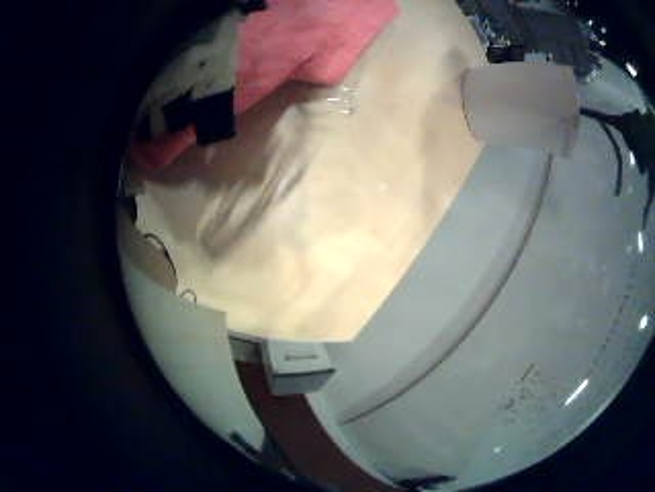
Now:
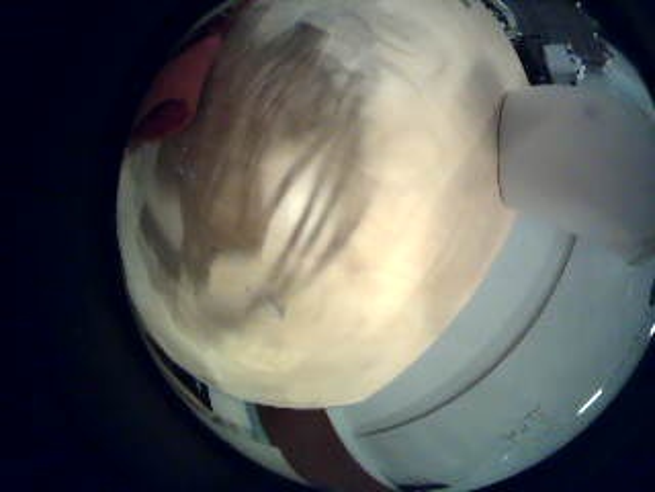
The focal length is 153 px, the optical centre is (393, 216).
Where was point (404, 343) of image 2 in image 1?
[404, 213]
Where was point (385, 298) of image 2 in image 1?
[401, 137]
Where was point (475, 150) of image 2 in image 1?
[448, 85]
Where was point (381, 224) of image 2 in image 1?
[406, 90]
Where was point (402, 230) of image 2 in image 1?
[413, 99]
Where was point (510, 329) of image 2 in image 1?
[488, 281]
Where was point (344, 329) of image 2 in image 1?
[375, 149]
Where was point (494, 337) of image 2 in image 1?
[473, 290]
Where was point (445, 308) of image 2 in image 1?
[433, 191]
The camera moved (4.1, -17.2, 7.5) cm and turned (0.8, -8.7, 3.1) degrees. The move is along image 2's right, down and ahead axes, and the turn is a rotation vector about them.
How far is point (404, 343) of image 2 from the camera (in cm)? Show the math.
Match in image 1: (404, 213)
Lens distortion: too large to triangulate
Depth by eye ≈ 16.8 cm
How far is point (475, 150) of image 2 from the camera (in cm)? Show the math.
Match in image 1: (448, 85)
Lens distortion: too large to triangulate
Depth by eye ≈ 11.6 cm
